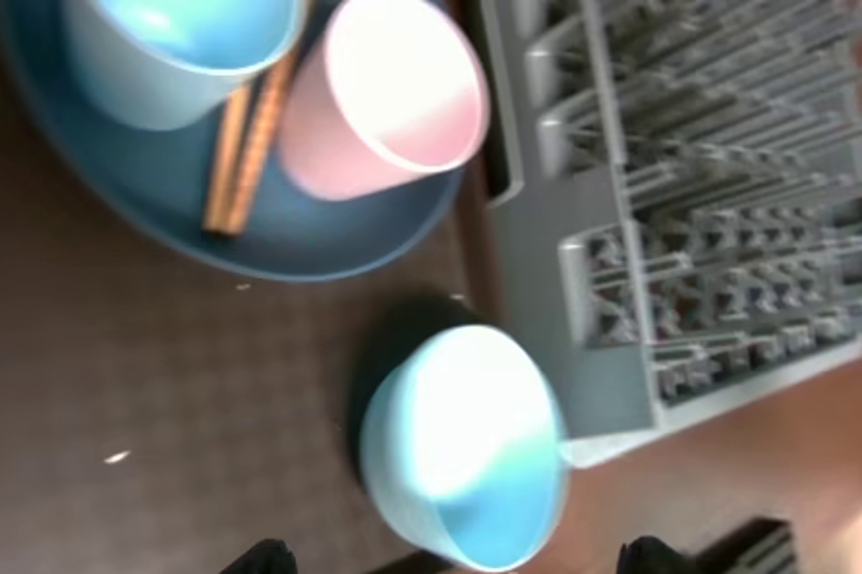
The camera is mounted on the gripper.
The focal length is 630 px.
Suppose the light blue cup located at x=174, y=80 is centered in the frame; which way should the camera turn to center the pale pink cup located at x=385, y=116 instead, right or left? right
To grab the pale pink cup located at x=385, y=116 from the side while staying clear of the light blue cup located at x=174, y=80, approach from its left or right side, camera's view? right
